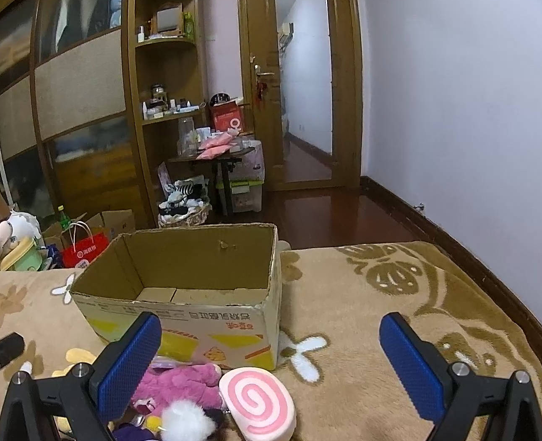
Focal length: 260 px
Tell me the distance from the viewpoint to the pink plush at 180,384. Looks like 202 mm.
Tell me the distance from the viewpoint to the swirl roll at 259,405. Looks like 172 mm.
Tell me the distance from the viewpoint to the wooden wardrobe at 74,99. Looks like 1003 mm.
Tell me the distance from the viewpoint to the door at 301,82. Looks like 1762 mm.
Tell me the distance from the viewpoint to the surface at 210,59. Looks like 1551 mm.
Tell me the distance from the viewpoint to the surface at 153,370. Looks like 224 mm.
